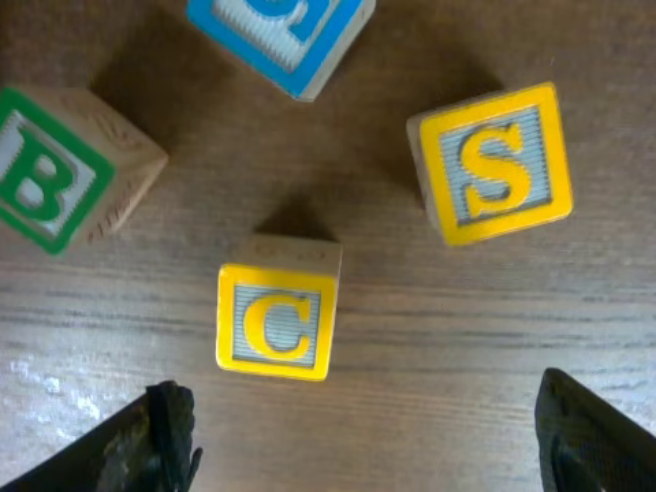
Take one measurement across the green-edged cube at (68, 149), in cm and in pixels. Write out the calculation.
True span ≈ 4.1 cm
Edge pixels: (12, 226), (103, 101)
Span in the image = √((103 − 12)² + (226 − 101)²) = 155 px
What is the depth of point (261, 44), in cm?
9.5
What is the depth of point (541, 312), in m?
0.143
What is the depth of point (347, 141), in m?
0.130
